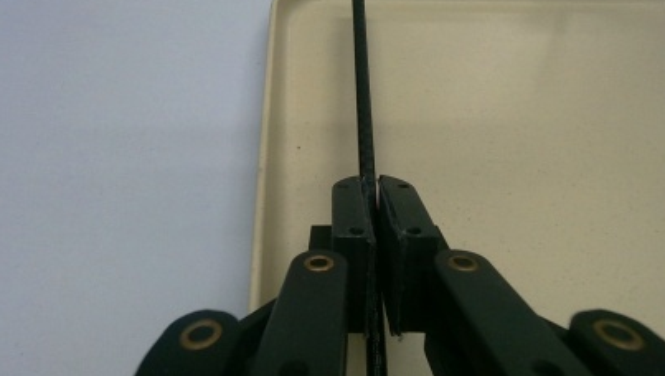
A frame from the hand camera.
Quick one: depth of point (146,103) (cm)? 15.5cm
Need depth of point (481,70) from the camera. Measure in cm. 17.3cm
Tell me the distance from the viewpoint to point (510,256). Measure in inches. 4.7in
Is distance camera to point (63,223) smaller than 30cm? yep
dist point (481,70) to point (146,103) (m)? 0.156m
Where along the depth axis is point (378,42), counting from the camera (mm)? 182mm
